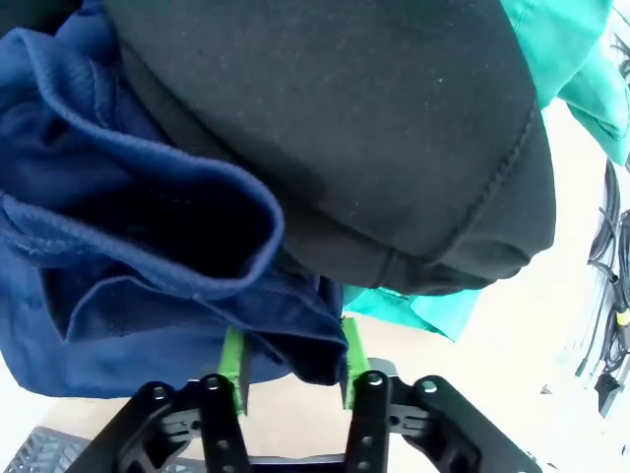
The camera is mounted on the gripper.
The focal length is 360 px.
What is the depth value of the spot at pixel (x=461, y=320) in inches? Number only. 8.2
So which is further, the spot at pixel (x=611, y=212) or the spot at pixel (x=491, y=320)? spot at pixel (x=611, y=212)
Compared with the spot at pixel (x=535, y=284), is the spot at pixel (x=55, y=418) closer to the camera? yes
